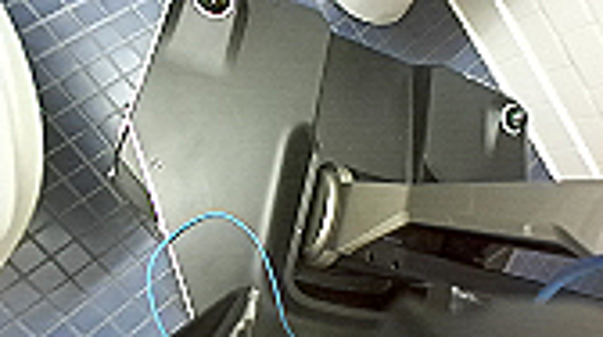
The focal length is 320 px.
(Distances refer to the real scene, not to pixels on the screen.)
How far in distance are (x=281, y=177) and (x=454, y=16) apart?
0.81m

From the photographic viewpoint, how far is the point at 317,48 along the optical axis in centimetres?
48.4

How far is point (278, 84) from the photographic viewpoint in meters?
0.46

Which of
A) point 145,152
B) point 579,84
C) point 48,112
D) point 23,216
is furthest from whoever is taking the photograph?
point 579,84

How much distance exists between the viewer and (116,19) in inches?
25.59

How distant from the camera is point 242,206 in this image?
399mm

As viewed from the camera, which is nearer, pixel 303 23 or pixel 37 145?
pixel 37 145

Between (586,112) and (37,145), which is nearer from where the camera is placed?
(37,145)

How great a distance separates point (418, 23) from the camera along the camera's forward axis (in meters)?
0.87

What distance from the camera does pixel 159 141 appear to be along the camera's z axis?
0.39 metres

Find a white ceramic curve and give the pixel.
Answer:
[12, 134]

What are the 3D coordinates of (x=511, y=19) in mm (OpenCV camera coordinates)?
(581, -428, 865)

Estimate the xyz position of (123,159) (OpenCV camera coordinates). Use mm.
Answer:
(-209, -22, 388)

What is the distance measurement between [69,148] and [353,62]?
0.56 metres

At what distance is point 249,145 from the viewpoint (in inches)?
16.68

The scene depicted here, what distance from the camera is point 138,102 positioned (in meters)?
0.40

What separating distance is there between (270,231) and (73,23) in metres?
0.60

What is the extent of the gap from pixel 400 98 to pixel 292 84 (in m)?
0.21
